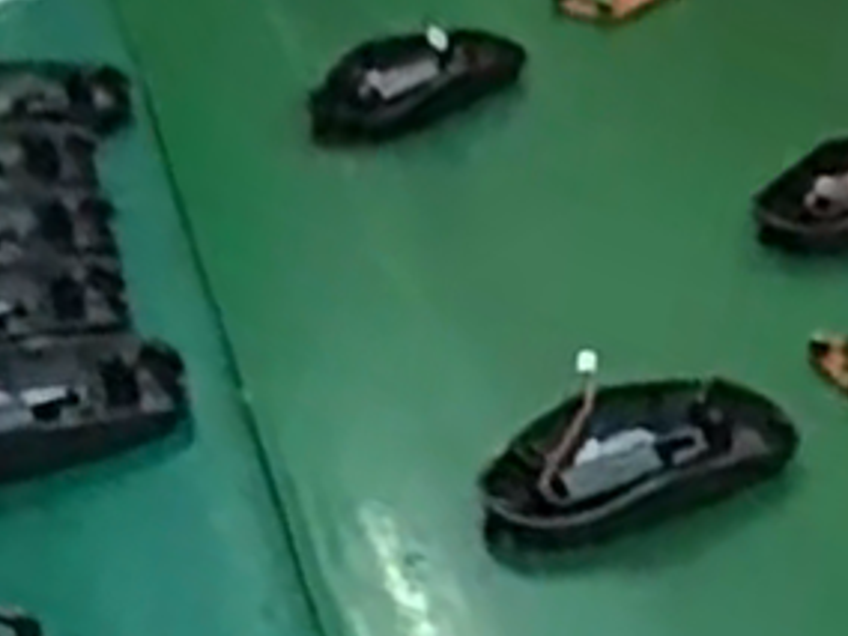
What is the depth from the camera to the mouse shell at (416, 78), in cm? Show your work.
Edge pixels: (308, 111), (522, 46)
Physical size across the line of sight ≈ 9.6 cm
Size in pixels = sqrt((522 - 308)^2 + (111 - 46)^2) = 224 px
Focal length ≈ 2160 px
Depth = focal length * physical size / size in pixels = 2160 * 9.6 / 224 = 92.6 cm
